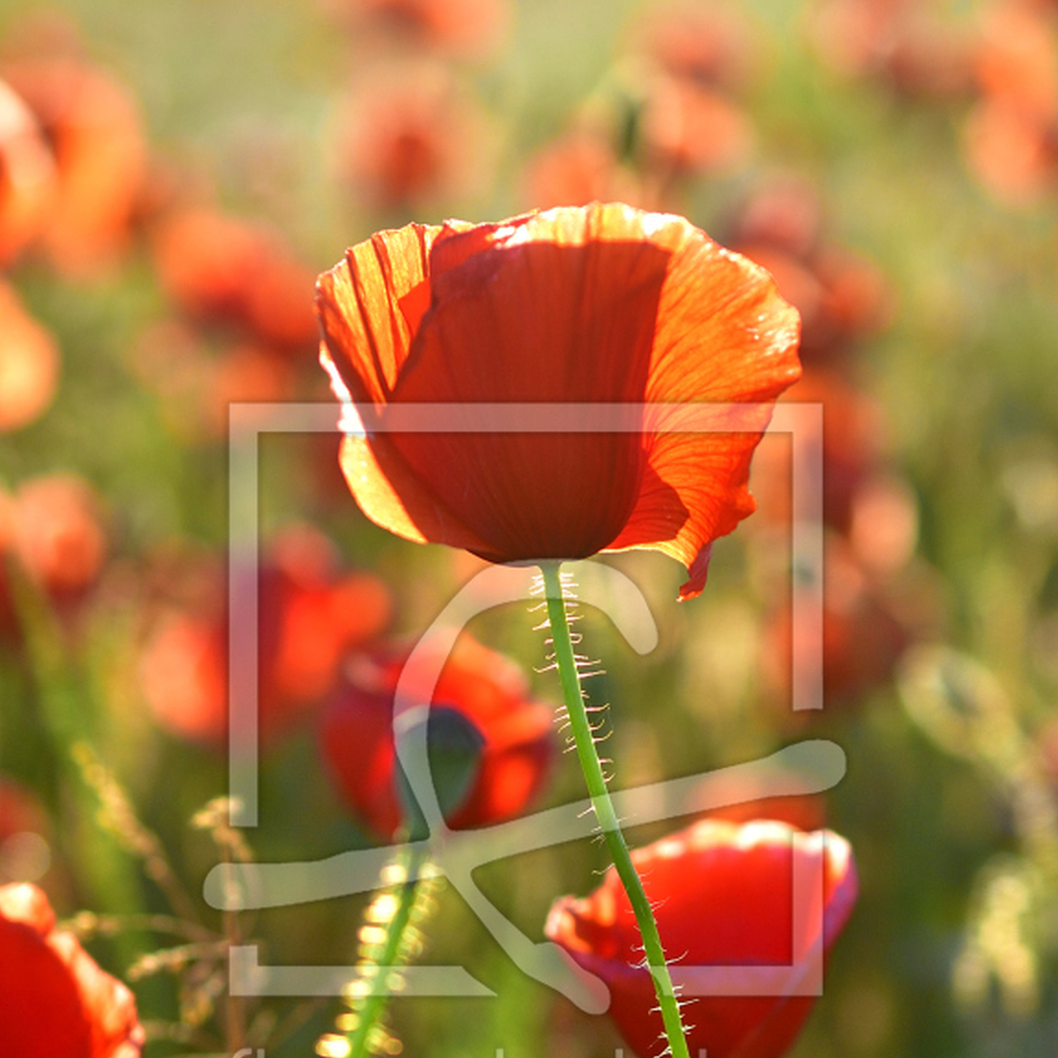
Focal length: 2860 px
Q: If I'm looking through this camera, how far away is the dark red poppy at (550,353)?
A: 363 mm
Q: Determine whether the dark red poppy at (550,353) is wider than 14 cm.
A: no
